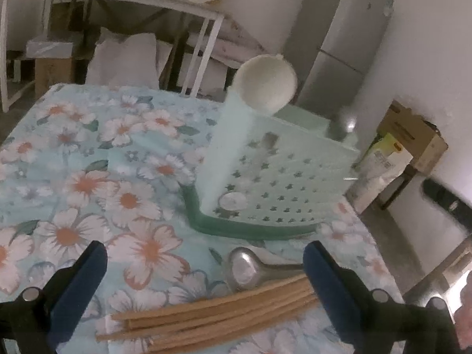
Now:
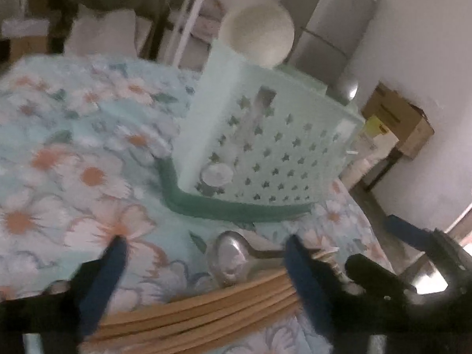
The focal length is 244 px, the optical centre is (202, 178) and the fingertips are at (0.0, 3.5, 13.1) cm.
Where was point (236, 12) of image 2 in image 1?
[245, 65]
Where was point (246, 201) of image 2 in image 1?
[257, 223]
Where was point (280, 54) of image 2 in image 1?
[286, 99]
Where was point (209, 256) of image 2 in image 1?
[224, 267]
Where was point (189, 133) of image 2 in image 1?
[209, 166]
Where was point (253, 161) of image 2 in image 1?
[262, 190]
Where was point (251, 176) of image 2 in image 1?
[261, 202]
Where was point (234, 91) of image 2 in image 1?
[245, 136]
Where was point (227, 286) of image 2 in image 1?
[238, 291]
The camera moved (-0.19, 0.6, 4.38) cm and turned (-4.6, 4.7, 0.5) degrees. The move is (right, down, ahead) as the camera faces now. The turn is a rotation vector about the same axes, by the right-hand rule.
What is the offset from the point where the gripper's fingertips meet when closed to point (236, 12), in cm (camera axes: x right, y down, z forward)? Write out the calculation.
Same point in image 1: (245, 65)
Lens distortion: too large to triangulate
Estimated depth ≈ 14.1 cm
Right of the camera ≈ 2.4 cm
Down from the camera ≈ -11.7 cm
Offset = (right, down, depth) - fingertips = (2.4, -11.7, 14.1) - (0.0, 3.5, 13.1) = (2.4, -15.2, 1.0) cm
Between the fingers? no
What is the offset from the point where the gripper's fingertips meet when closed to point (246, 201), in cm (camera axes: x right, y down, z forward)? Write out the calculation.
Same point in image 1: (257, 223)
Lens distortion: too large to triangulate
Estimated depth ≈ 22.6 cm
Right of the camera = (x - centre x) * depth / focal length = (246 - 202) * 22.6 / 244 = 4.1 cm
Down from the camera = (y - centre y) * depth / focal length = (201 - 178) * 22.6 / 244 = 2.1 cm
Offset = (right, down, depth) - fingertips = (4.1, 2.1, 22.6) - (0.0, 3.5, 13.1) = (4.1, -1.4, 9.5) cm
Between the fingers? no
